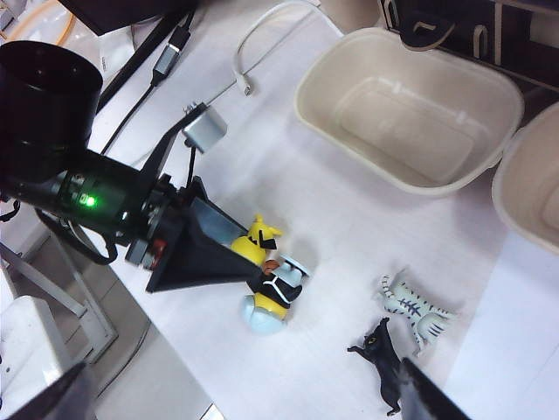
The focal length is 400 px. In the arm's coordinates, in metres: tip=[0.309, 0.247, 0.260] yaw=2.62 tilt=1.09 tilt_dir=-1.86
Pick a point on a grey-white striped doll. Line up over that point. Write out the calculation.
Grey-white striped doll: pixel (412, 311)
Spot straight below the gripper: (403, 404)
Error right in the picture ≈ 0.017 m
Error up in the picture ≈ 0.061 m
Picture right, in the arm's axes = (cos(yaw), sin(yaw)) = (cos(2.62), sin(2.62)) = (-0.867, 0.498)
Picture up, in the arm's axes = (-sin(yaw), cos(yaw)) = (-0.498, -0.867)
Move = error right × picture right + error up × picture up = 0.017 × (-0.867, 0.498) + 0.061 × (-0.498, -0.867) = (-0.045, -0.044) m
Goal = tip + move = (0.309, 0.247) + (-0.045, -0.044) = (0.264, 0.203) m
Distance to move = √((-0.045)² + (-0.044)²) = 0.063 m
Lined up already (within 0.02 m)? 0.063 ≥ 0.02, so no
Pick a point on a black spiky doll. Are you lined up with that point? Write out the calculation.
Black spiky doll: pixel (384, 359)
Spot straight below the gripper: (403, 404)
Error right in the picture ≈ -0.007 m
Error up in the picture ≈ 0.028 m
Picture right, in the arm's axes = (cos(yaw), sin(yaw)) = (cos(2.62), sin(2.62)) = (-0.867, 0.498)
Picture up, in the arm's axes = (-sin(yaw), cos(yaw)) = (-0.498, -0.867)
Move = error right × picture right + error up × picture up = -0.007 × (-0.867, 0.498) + 0.028 × (-0.498, -0.867) = (-0.008, -0.028) m
Goal = tip + move = (0.309, 0.247) + (-0.008, -0.028) = (0.301, 0.219) m
Distance to move = √((-0.008)² + (-0.028)²) = 0.029 m
Lined up (within 0.02 m)? 0.029 ≥ 0.02, so no
